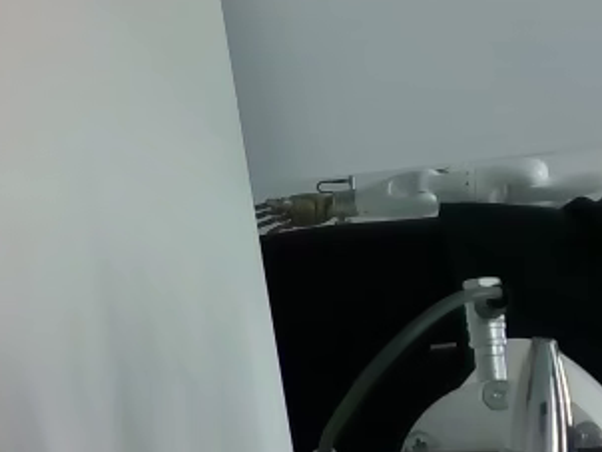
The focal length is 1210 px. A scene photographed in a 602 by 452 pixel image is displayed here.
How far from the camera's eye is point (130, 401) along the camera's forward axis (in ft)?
1.818

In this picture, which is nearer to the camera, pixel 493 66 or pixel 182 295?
pixel 182 295

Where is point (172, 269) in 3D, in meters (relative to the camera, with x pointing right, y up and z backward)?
(-0.066, -0.023, -0.623)

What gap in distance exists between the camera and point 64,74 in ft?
1.724

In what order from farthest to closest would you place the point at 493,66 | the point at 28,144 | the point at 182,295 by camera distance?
1. the point at 493,66
2. the point at 182,295
3. the point at 28,144

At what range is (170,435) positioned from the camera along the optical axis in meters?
0.598

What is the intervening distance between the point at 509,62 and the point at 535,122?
0.135ft

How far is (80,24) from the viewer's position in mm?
548

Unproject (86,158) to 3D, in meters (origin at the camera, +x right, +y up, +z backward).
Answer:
(-0.096, 0.030, -0.537)

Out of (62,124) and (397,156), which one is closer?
(62,124)

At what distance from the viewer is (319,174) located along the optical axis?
2.672 feet

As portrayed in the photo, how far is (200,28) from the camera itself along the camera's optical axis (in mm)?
715

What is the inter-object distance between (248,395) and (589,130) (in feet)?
0.880

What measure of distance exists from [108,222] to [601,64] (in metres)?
0.352

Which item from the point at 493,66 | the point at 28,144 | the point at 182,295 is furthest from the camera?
the point at 493,66

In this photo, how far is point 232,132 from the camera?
75.3 centimetres

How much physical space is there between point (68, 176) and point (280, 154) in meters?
0.315

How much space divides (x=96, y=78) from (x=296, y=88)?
10.47 inches

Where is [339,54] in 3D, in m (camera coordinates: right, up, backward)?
(0.025, 0.112, -0.793)

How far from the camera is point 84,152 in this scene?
0.535m

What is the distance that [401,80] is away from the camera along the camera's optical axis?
788mm

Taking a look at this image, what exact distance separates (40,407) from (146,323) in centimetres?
11.8
